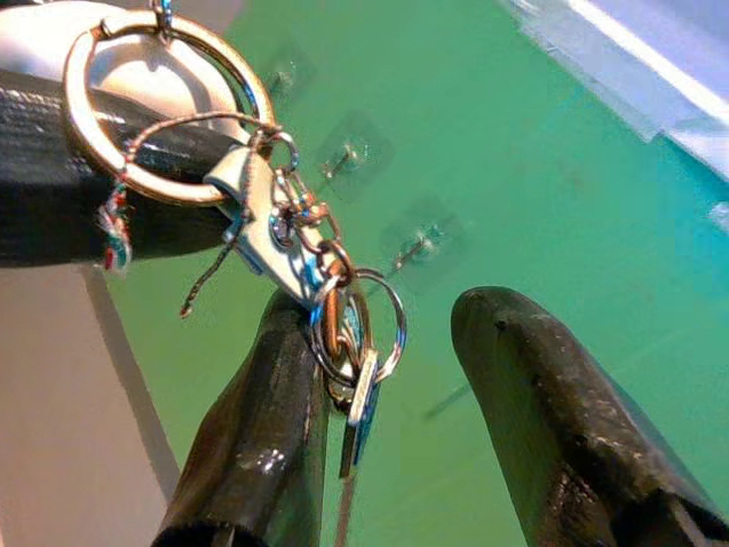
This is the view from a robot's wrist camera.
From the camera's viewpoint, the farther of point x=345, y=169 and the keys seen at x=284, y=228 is point x=345, y=169.
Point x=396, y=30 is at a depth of 35 centimeters.
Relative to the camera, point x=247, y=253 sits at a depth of 8 centimeters.
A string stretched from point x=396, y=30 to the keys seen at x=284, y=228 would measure 32 centimeters.
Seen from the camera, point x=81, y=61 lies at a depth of 8 centimeters.
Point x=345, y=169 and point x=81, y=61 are 29 centimeters apart.
